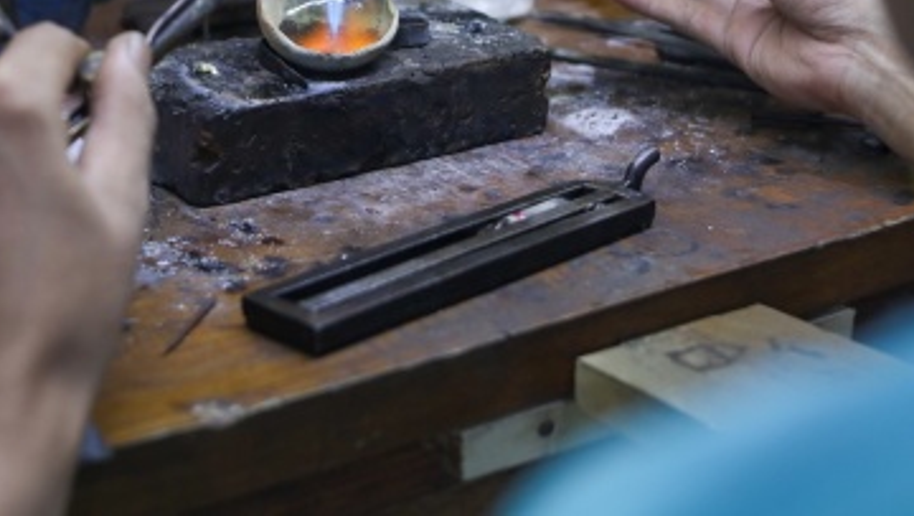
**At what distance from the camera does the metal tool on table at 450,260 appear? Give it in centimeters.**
Approx. 110.8 centimeters.

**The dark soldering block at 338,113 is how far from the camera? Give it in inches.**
Approx. 47.4 inches.

